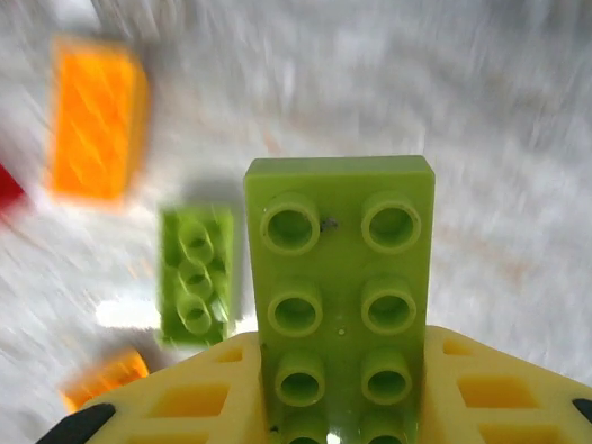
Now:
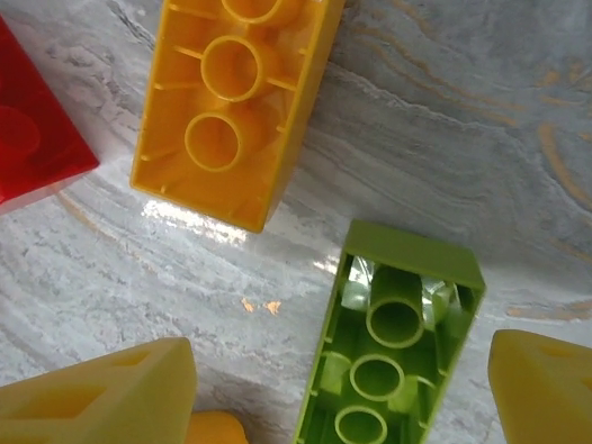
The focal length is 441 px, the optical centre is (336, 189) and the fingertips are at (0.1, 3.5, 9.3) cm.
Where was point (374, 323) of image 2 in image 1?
[188, 250]
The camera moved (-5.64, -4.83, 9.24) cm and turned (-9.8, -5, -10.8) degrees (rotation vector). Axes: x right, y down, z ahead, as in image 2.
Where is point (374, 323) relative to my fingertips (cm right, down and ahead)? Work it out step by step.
Match in image 1: (188, 250)
Lens distortion: small
With the camera's turn undone = (188, 250) rotated by (9.8, 5, 10.8) degrees = (229, 150)
Disparity in y = 150 - 323 = -173 px
Pixels from centre = 150 - 189 = -39 px
Depth = (focal length * move down - pixels from centre * move ahead) / disparity = (441 * (-4.83) - (-39) * 9.24) / (-173) = (-2130.03 - (-360.36)) / (-173) = -1769.67 / (-173) = 10.2 cm
Right of the camera = (x - centre x) * depth / focal length = (374 - 336) * 10.2 / 441 = 0.9 cm
Down from the camera = (y - centre y) * depth / focal length = (323 - 189) * 10.2 / 441 = 3.1 cm
From the fingertips = (right, down, depth) - fingertips = (0.9, 3.1, 10.2) - (0.1, 3.5, 9.3) = (0.8, -0.4, 0.9) cm
Would the fingertips close on that exact spot? maybe
